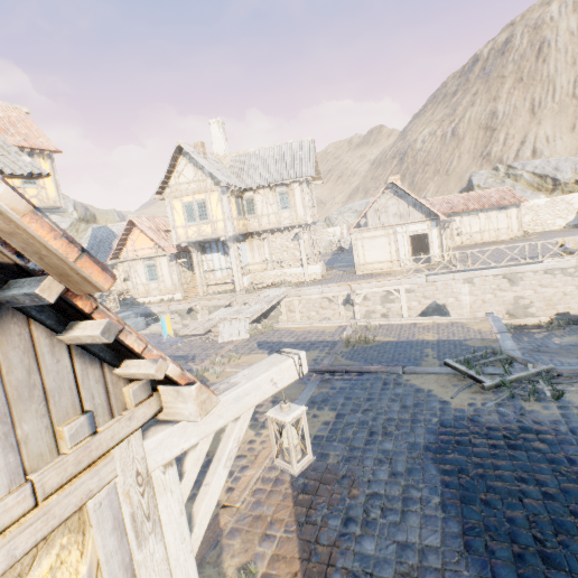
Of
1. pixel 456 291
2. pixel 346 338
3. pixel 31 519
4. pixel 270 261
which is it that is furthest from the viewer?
pixel 270 261

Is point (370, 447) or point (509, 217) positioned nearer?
point (370, 447)

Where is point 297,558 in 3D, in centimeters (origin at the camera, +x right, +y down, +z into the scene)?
(11, 328, 465)

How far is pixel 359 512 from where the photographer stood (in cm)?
517

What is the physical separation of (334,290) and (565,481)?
16.7 m

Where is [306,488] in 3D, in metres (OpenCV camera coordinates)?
(0.27, 3.05, 5.76)

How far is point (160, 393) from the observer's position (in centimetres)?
230

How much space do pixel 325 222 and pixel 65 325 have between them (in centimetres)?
4528

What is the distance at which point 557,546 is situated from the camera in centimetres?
426

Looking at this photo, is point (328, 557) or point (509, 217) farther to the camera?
point (509, 217)

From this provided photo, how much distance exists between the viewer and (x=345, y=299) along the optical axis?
21.7 meters

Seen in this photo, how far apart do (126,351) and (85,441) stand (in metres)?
0.45

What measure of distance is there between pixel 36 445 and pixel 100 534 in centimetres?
59

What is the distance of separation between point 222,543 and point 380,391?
15.0 feet

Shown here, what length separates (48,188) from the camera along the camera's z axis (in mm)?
19151

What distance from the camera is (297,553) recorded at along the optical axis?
471 cm

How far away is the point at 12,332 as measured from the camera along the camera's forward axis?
159cm

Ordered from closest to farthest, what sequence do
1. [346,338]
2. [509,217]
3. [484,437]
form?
[484,437]
[346,338]
[509,217]

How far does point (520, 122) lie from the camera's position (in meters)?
59.9

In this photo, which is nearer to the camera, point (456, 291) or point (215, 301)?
point (456, 291)

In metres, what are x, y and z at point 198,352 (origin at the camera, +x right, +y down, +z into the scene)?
(-3.26, 2.25, 13.26)

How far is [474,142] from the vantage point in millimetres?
65679

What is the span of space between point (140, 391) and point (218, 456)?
91 centimetres
